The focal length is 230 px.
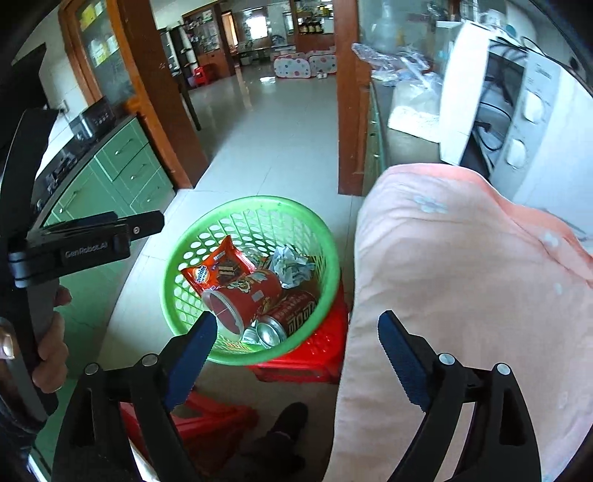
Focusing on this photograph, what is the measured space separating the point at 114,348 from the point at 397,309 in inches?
60.86

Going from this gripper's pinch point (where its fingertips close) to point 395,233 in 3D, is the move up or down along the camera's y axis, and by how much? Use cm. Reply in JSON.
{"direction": "up", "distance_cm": 5.8}

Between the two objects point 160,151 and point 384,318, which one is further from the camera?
point 160,151

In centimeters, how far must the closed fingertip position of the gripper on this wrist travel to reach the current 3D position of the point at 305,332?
16.3

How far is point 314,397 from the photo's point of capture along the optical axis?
31.12 inches

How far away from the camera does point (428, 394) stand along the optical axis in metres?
0.06

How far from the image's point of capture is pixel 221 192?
59.73 inches

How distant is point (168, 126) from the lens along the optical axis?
4.056 ft

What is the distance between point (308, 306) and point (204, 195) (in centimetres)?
144.4

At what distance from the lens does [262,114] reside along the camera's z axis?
6.730 feet

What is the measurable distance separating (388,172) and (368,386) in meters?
0.29

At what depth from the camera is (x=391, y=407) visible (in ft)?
0.50

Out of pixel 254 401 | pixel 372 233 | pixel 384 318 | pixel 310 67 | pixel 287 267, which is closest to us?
pixel 384 318

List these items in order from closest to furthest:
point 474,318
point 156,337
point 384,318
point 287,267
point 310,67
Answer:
point 384,318, point 474,318, point 287,267, point 156,337, point 310,67

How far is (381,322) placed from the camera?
0.11 meters

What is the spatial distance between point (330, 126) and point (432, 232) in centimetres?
182.4

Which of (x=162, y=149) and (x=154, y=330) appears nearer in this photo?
(x=154, y=330)

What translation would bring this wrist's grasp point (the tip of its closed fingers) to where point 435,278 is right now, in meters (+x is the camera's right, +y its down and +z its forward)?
(0.135, -0.010, 0.064)

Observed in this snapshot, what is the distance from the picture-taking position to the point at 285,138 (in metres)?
1.72

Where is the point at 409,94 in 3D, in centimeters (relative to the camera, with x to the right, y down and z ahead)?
(24.0, -33.0, 35.7)

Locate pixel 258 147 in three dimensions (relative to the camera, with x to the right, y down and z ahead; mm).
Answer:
(-295, -845, 1725)

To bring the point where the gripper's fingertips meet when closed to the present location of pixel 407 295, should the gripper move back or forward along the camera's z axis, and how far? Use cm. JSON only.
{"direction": "forward", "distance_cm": 7.4}

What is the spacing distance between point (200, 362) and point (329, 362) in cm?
45.3

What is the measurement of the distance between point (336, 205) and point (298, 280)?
965 mm

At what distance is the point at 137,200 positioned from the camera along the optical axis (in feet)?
4.20

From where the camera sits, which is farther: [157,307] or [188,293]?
[157,307]

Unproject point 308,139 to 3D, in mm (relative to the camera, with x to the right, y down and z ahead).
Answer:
(102, -881, 1660)
